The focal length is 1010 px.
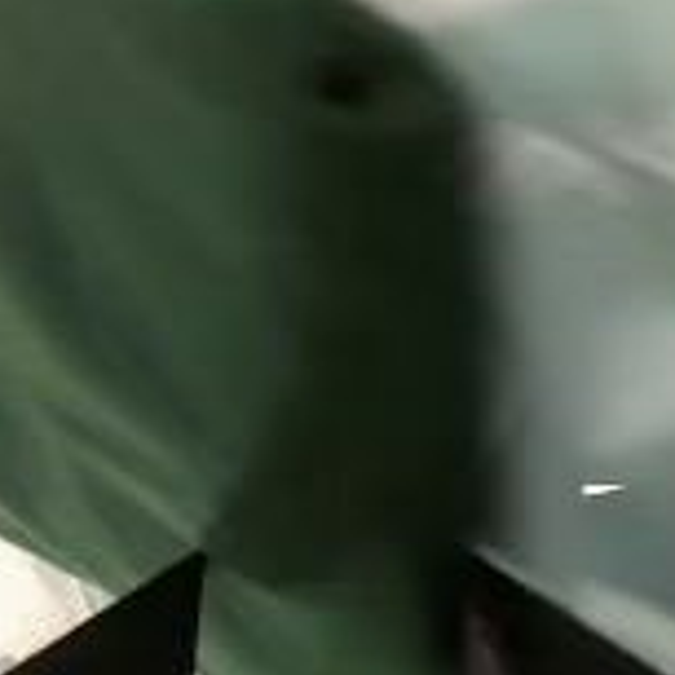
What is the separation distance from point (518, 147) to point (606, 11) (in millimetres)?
22

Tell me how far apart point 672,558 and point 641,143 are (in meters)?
0.060

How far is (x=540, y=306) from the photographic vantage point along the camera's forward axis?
5.59 inches

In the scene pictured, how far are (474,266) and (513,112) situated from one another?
1.00 inches

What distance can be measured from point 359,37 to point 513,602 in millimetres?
92

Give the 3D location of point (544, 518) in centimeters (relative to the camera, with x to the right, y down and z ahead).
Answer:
(3.3, 2.9, 16.1)

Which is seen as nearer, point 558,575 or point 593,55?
point 593,55

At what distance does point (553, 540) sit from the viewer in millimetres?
162

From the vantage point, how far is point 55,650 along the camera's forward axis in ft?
0.470

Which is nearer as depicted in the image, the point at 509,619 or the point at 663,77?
the point at 663,77

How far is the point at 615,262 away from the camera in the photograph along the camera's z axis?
0.129 m

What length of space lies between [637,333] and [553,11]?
0.135 feet

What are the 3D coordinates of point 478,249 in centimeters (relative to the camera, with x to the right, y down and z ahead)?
(2.0, -1.3, 14.6)

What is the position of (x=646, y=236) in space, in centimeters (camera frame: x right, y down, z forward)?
(3.7, -1.2, 12.3)

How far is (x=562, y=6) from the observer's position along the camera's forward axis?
119mm

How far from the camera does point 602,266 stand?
0.130m

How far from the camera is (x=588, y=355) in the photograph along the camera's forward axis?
139 mm

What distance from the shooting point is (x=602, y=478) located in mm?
147

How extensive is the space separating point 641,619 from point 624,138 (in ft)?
0.248

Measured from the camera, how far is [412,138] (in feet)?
0.477
